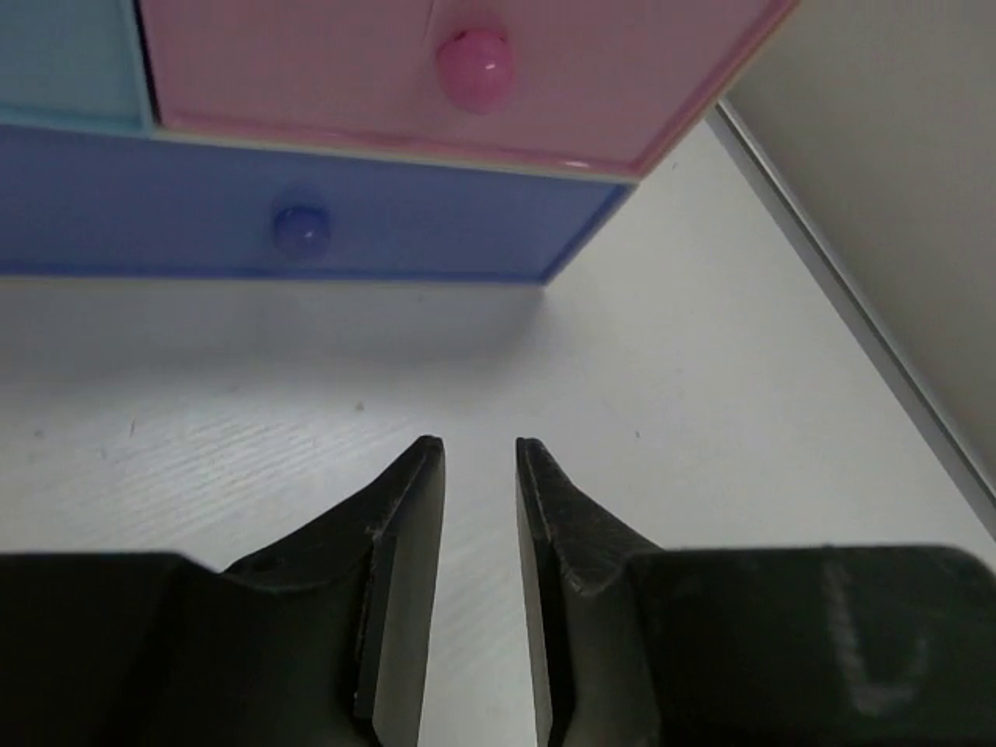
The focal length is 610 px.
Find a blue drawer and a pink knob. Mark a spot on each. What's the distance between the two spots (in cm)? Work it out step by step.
Blue drawer: pixel (95, 206), depth ≈ 17.7 cm
Pink knob: pixel (475, 66), depth ≈ 14.7 cm
Gap in the image plane ≈ 11.6 cm
Depth gap = 17.7 - 14.7 = 3.0 cm
Total distance = sqrt(gap in the image plane^2 + depth gap^2) = sqrt(11.6^2 + 3.0^2) = 12.0 cm
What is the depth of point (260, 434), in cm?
20.5
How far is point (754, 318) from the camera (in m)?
0.314
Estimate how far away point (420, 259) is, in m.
0.239
